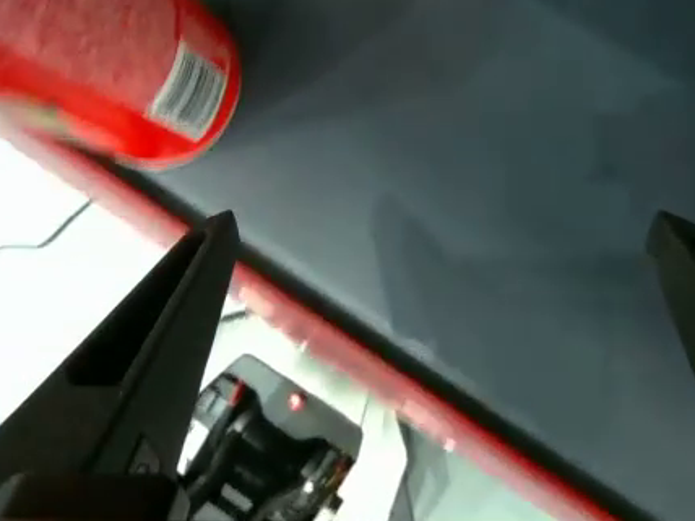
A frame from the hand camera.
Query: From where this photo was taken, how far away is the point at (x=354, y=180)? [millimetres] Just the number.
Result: 197
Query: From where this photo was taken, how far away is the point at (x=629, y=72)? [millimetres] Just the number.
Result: 178
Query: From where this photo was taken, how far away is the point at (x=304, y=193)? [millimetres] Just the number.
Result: 201
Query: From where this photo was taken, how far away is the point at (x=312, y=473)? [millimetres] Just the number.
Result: 991
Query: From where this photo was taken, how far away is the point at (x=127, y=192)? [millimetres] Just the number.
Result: 221
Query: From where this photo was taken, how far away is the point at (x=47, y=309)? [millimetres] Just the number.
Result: 1375
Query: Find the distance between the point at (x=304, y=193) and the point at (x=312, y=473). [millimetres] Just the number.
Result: 894
